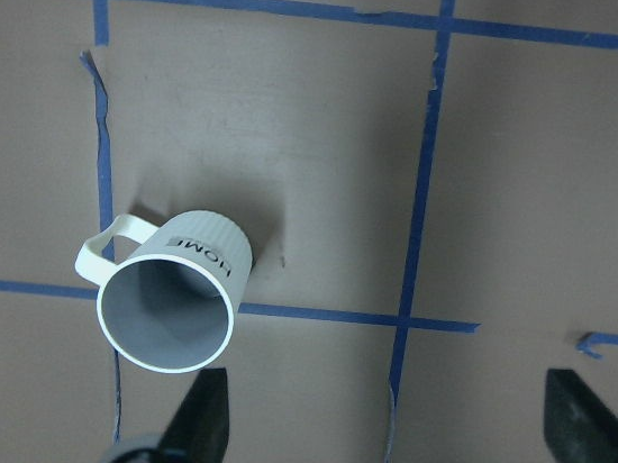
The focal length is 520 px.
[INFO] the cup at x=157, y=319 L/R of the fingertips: left
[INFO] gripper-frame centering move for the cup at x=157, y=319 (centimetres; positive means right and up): [-13.4, -4.4]
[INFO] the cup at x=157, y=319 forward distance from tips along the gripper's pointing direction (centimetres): 17.8
